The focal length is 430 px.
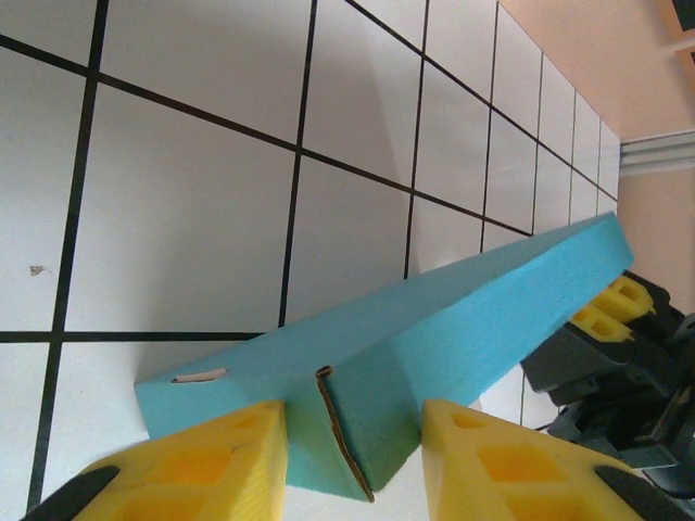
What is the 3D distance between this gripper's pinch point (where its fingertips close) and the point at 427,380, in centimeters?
1.9

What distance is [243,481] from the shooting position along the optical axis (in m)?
0.060

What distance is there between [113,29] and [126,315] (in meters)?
0.113

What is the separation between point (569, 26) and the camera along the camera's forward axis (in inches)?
16.01

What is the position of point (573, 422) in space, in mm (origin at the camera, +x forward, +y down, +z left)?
(222, 83, -119)

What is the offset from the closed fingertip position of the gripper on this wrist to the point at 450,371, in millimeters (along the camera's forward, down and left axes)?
(9, -8, -24)

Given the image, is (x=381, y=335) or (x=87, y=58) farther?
(x=87, y=58)

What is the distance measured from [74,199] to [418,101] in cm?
22.9

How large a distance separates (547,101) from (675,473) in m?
0.380

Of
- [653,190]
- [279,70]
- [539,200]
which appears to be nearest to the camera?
[279,70]

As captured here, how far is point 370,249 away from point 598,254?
0.429ft

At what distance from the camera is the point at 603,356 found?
0.198m

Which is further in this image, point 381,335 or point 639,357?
point 639,357

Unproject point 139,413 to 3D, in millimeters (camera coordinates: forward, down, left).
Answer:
(176, 62, 85)

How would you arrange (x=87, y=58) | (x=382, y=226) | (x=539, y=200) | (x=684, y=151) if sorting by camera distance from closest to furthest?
(x=87, y=58)
(x=382, y=226)
(x=539, y=200)
(x=684, y=151)

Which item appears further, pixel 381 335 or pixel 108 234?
pixel 108 234

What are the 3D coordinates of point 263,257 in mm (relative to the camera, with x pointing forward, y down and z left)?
(217, -3, 41)

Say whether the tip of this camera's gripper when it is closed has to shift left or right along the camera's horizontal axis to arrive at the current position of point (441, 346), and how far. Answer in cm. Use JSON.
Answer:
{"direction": "right", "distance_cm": 2.2}

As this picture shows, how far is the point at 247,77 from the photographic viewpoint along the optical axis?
209 mm

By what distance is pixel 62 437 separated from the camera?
0.517 feet

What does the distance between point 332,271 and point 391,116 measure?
11.4cm

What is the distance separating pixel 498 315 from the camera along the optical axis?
12.1cm

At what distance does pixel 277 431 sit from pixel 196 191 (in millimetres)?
140

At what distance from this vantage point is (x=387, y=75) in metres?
0.280

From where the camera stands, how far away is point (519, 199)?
41.5 cm

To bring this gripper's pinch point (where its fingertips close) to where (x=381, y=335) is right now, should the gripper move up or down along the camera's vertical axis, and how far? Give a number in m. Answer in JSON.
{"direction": "up", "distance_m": 0.018}

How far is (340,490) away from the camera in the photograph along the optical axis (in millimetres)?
83
